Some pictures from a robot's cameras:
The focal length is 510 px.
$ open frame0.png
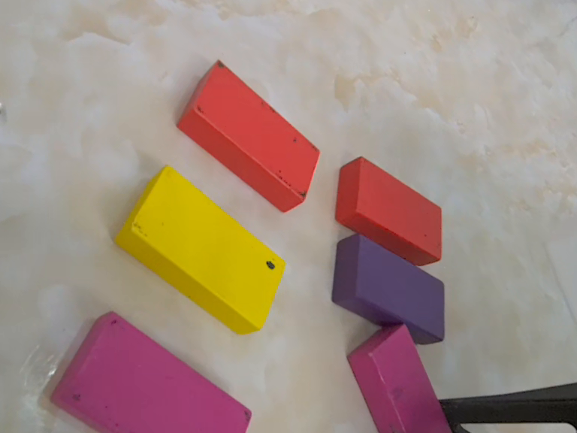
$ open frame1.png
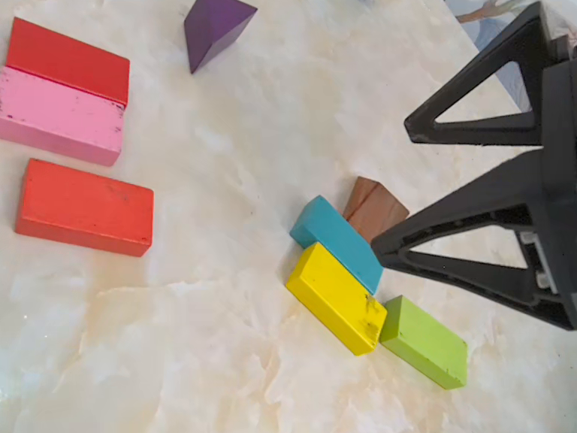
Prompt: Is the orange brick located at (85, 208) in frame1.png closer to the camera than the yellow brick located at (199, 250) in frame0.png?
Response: No.

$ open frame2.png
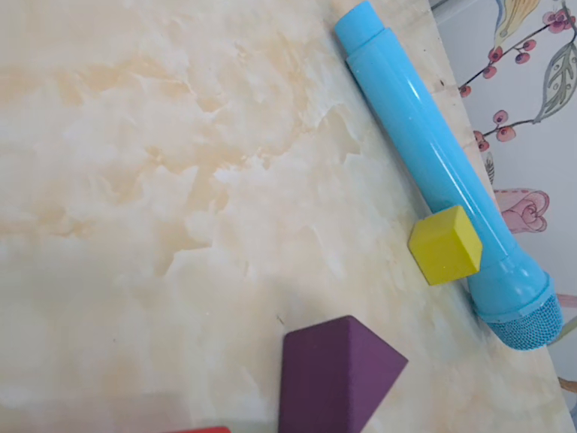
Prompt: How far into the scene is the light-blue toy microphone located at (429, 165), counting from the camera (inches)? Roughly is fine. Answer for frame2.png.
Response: About 12 inches.

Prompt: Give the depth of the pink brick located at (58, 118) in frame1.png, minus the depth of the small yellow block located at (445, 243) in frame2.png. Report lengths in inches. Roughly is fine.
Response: -2 inches.

